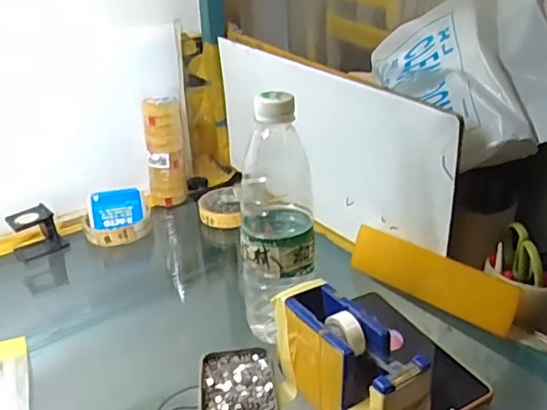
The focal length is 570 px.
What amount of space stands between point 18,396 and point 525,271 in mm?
480

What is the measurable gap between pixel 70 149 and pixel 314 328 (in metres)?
0.66

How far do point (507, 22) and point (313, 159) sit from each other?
0.27 metres

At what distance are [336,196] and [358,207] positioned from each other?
0.04m

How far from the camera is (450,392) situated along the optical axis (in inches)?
24.88

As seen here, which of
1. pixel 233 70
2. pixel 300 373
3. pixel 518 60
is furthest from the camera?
pixel 233 70

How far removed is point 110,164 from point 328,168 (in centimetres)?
41.5

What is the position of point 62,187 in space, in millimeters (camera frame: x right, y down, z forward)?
(-337, -28, 929)

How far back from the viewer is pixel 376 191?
2.084 ft

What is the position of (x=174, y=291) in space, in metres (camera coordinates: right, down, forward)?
(-0.152, 0.133, 0.883)

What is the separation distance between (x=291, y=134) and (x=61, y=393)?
511 millimetres

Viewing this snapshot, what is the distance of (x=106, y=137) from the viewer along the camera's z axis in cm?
94.4

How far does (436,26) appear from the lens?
23.66 inches

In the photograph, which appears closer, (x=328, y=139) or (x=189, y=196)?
(x=328, y=139)

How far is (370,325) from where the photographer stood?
41.9 centimetres

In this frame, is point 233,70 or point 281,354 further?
point 233,70

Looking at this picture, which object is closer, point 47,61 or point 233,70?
point 233,70

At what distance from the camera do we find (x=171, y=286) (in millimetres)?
880

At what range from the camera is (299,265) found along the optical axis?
489 mm

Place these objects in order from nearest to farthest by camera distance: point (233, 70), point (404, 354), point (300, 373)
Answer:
point (300, 373) < point (404, 354) < point (233, 70)

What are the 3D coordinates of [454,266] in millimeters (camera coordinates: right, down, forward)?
(185, 63, 569)

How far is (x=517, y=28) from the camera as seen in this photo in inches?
21.35

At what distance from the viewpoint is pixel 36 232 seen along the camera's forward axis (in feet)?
2.47
